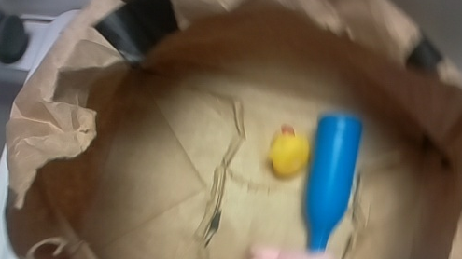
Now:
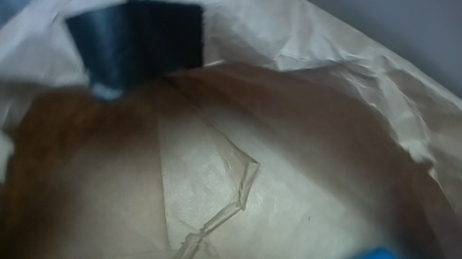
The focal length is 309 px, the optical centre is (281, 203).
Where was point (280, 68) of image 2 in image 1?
[227, 10]
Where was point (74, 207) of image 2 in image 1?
[126, 187]
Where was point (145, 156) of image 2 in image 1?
[159, 130]
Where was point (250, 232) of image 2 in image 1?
[257, 150]
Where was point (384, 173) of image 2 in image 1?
[329, 64]
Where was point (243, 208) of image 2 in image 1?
[244, 136]
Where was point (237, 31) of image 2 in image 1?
out of view
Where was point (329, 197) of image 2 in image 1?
[301, 102]
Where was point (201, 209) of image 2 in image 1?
[215, 149]
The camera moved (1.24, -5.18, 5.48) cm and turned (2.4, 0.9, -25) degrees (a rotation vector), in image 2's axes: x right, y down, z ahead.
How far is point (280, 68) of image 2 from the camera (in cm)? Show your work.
Match in image 1: (227, 10)
Lens distortion: too large to triangulate
Depth by eye ≈ 9.8 cm
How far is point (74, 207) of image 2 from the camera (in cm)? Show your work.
Match in image 1: (126, 187)
Lens distortion: too large to triangulate
Depth by eye ≈ 16.3 cm
